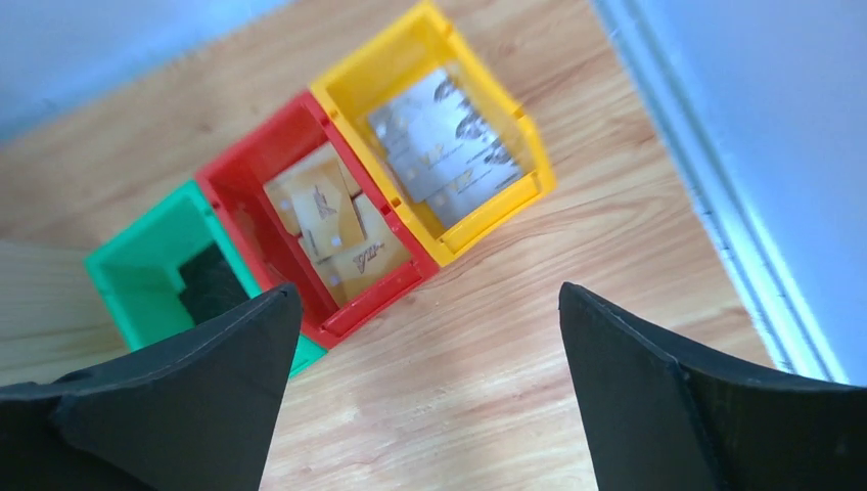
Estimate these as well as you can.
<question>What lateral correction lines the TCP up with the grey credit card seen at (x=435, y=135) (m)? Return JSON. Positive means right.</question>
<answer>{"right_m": 0.010}</answer>
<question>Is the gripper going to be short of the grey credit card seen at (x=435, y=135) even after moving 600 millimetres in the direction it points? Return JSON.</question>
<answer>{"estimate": false}</answer>
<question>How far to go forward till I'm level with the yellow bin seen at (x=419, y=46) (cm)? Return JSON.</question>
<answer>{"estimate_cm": 29.2}</answer>
